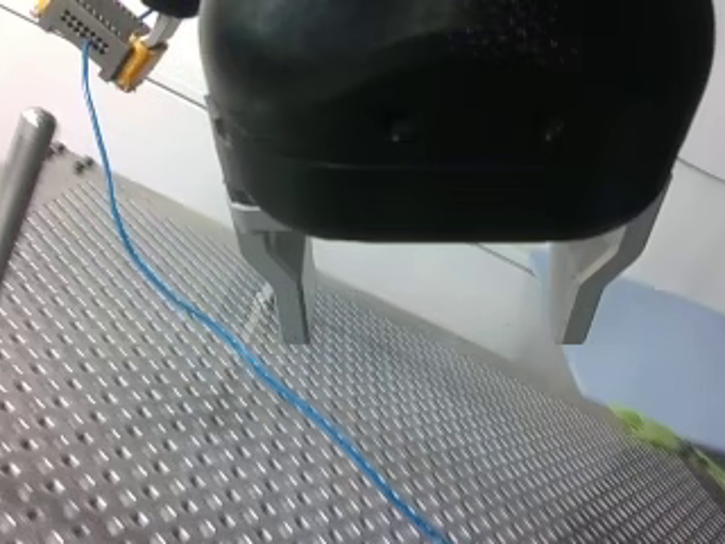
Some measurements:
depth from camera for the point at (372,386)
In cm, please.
About 56.6 cm from the camera.

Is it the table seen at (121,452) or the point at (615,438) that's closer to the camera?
I'd say the table seen at (121,452).

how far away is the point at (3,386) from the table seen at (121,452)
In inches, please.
About 2.7 in.

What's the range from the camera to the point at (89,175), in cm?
68.8 cm.

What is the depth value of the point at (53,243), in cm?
Approximately 52.4 cm.

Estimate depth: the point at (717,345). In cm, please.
Roughly 114.7 cm from the viewpoint.

